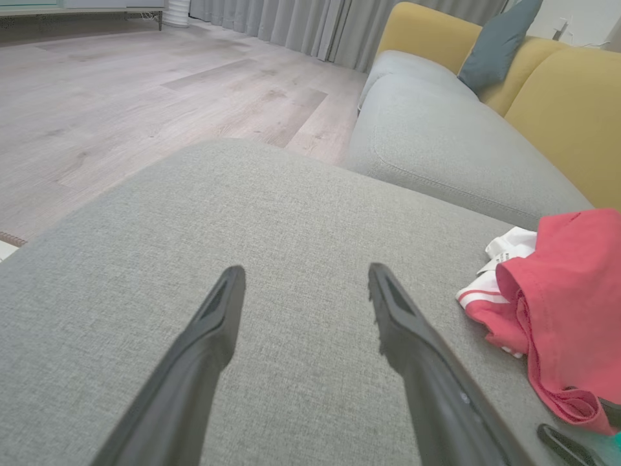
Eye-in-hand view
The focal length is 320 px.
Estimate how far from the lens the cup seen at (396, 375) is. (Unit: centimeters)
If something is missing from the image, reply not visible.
not visible
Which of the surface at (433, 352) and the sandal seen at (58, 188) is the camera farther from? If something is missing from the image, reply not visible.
not visible
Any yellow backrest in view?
yes
